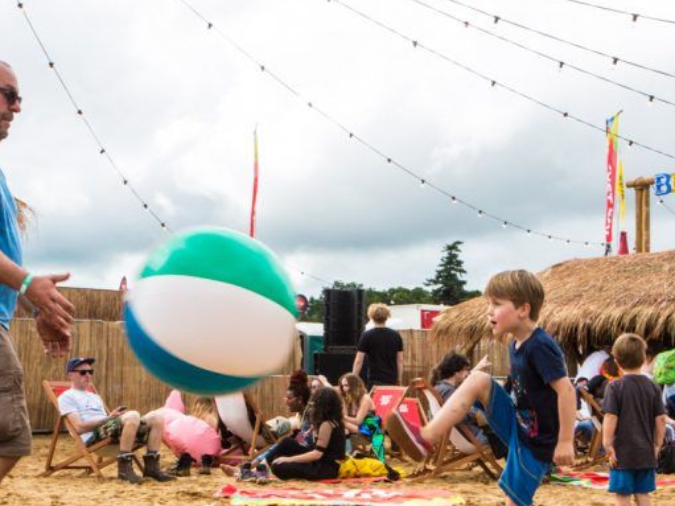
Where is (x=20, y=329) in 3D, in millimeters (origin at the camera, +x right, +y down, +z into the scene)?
(-5057, 1233, 15675)

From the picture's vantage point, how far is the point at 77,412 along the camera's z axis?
911 cm

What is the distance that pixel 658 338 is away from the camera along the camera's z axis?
1493cm

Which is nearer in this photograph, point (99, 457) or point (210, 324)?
point (210, 324)

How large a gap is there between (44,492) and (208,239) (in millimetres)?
4893

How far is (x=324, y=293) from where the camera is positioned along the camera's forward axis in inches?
611

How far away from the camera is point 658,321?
47.7 ft

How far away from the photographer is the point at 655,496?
8232 mm

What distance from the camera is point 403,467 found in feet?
33.5

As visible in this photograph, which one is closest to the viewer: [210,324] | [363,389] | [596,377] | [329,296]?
[210,324]

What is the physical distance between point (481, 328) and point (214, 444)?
835 centimetres

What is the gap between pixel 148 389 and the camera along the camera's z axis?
16.4 m

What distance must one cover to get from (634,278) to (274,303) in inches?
534

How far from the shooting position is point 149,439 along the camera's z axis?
8969 millimetres

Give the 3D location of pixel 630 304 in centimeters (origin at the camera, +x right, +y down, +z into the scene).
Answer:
(453, 80, 1508)

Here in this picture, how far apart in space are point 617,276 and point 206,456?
9179 mm

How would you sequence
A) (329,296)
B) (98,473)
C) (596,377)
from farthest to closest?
(329,296) > (596,377) > (98,473)

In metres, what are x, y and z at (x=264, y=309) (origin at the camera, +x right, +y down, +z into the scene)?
(-0.25, 0.20, 3.42)

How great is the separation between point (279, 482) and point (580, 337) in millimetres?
8433

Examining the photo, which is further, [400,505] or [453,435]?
[453,435]

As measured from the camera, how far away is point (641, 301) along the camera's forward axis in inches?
592

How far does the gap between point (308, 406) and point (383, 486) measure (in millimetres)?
1177

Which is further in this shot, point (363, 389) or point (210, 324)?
point (363, 389)
